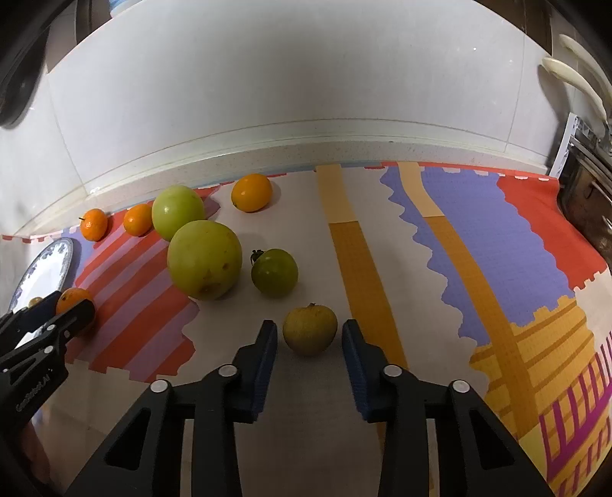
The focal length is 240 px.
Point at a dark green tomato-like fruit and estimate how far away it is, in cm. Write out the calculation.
Pixel: (274, 272)
Edges: (273, 248), (275, 298)
Span in the image = sqrt((275 - 273)^2 + (298 - 248)^2) = 50 px
Physical span: about 3.0 cm
Distance = focal length * physical span / span in the image = 240 * 3.0 / 50 = 14.4 cm
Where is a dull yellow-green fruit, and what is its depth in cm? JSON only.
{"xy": [310, 329], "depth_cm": 11.0}
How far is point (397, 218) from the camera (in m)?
0.19
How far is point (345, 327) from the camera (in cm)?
11.0
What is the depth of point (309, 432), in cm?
9.4
